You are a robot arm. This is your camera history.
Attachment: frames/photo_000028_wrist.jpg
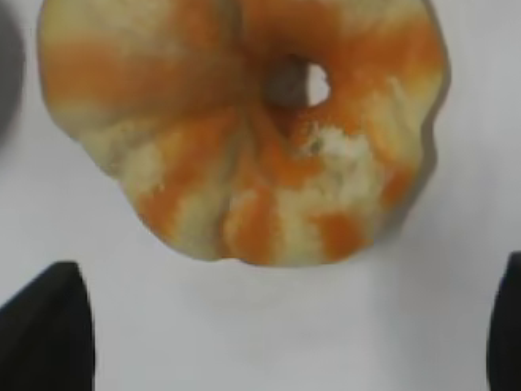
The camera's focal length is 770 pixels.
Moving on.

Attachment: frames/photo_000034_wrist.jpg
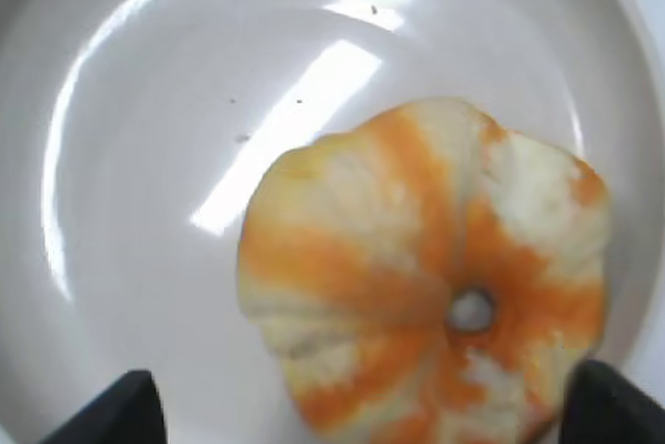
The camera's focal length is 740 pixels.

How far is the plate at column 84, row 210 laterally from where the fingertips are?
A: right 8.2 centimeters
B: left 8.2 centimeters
B

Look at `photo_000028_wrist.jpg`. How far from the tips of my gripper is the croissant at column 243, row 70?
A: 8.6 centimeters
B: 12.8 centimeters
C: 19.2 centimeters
A

